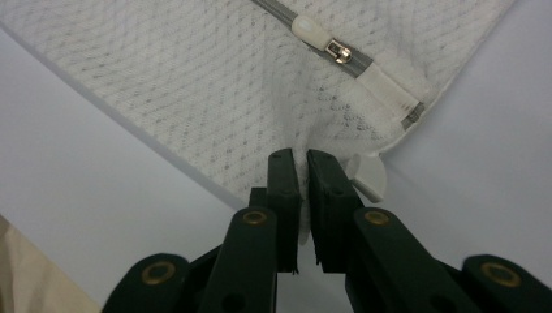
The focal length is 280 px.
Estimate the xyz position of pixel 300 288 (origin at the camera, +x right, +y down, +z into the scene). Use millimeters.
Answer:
(11, 58, 123)

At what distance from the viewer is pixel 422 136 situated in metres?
0.128

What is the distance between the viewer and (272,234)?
6.4 centimetres

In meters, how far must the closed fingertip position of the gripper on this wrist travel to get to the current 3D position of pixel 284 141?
0.014

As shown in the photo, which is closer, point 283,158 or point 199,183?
point 283,158

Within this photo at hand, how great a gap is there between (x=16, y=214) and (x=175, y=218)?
3.11 inches

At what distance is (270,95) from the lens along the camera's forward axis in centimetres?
12.4

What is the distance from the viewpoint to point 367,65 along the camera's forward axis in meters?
0.133

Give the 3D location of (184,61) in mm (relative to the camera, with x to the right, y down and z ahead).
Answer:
(-44, -45, 136)

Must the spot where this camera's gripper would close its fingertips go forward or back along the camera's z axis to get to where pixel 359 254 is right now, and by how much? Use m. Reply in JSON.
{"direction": "back", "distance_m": 0.047}

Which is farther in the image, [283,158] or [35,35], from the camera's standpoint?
[35,35]

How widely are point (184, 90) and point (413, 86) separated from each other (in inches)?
4.21

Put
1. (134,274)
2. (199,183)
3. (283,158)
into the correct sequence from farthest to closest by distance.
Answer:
1. (199,183)
2. (283,158)
3. (134,274)

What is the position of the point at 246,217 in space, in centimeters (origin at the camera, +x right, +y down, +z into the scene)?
(-0.7, 1.5, 7.0)

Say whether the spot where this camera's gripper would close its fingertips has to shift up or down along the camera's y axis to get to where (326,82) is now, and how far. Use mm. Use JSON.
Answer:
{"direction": "up", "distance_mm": 38}

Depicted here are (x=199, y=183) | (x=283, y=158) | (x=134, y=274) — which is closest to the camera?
(x=134, y=274)

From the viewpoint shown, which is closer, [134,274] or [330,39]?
[134,274]

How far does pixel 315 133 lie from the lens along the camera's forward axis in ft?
0.374

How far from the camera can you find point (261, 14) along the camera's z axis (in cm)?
13.5

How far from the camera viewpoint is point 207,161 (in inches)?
4.62

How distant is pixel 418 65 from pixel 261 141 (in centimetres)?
8.4

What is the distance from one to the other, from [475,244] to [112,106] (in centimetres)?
18.0

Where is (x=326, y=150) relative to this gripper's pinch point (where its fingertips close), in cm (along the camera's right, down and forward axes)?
(1.1, -0.9, 0.0)

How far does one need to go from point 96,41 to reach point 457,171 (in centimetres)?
19.0

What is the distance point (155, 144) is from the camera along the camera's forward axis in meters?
0.130

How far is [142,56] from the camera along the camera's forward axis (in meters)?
0.146

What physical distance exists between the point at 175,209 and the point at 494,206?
0.142m
